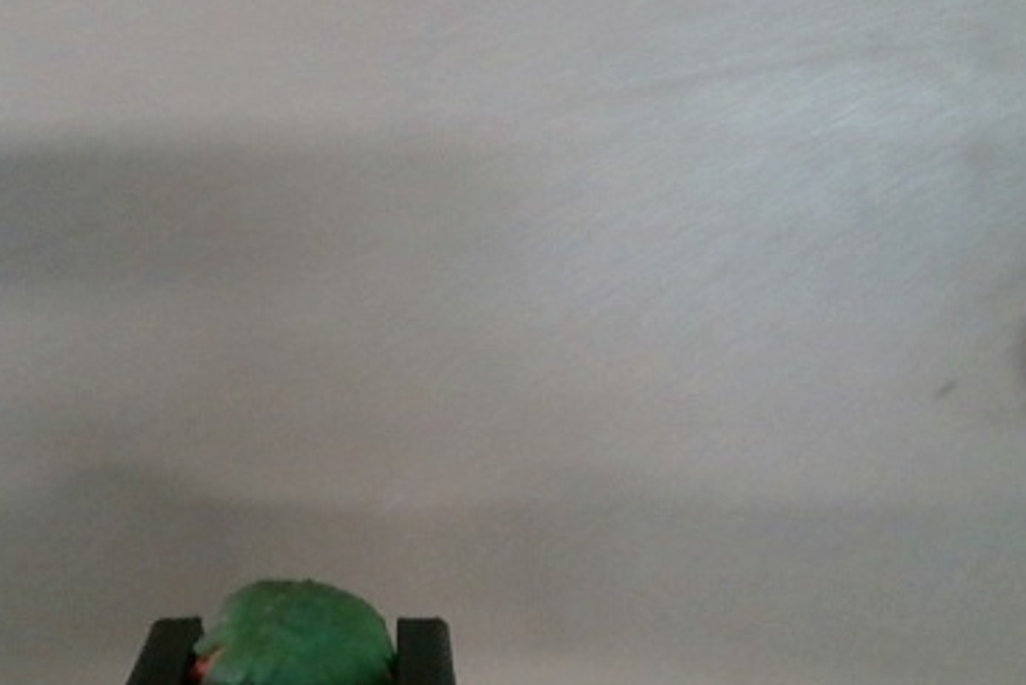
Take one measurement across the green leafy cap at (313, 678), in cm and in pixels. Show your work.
Actual size ~ 2.4 cm
Edge pixels: (204, 675), (391, 681)
Size in pixels = sqrt((391 - 204)**2 + (681 - 675)**2) = 187 px
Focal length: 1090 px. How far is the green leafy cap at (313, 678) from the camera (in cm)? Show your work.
Distance from the camera = focal length * actual size / size in pixels = 1090 * 2.4 / 187 = 14.0 cm
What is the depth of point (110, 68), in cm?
21.7
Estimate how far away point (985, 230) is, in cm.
21.4
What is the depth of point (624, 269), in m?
0.218
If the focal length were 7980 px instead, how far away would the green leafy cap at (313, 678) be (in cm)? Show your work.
Distance from the camera = focal length * actual size / size in pixels = 7980 * 2.4 / 187 = 102.4 cm
